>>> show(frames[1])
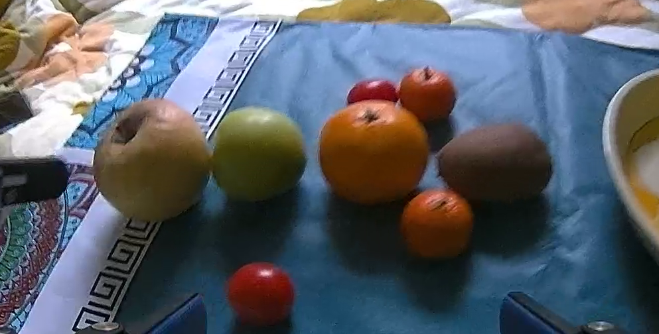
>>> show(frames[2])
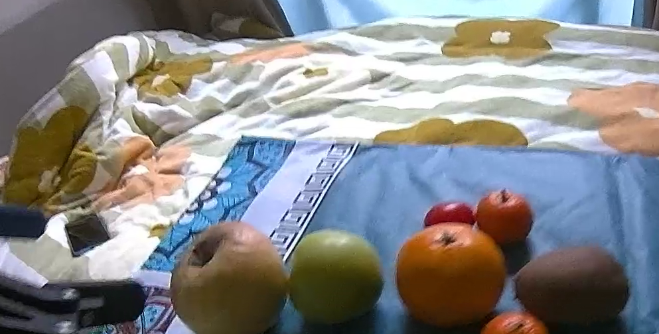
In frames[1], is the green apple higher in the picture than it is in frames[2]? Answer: yes
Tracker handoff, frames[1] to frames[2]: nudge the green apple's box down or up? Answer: down
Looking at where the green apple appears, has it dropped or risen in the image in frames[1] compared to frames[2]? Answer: risen
